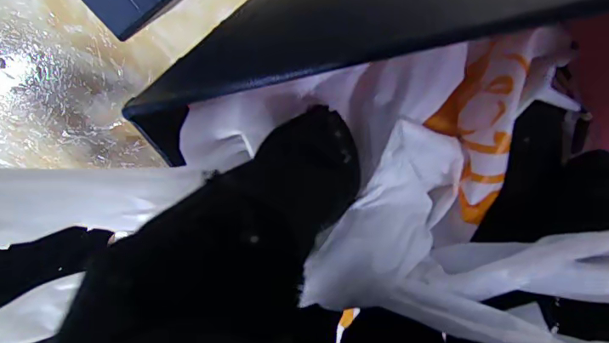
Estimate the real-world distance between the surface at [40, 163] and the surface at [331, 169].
Approx. 0.342 m
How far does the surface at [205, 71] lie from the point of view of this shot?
Approx. 0.121 m
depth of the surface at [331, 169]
Approx. 0.095 m
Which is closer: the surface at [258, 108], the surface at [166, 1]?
The surface at [258, 108]
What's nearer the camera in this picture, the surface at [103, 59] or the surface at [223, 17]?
The surface at [223, 17]
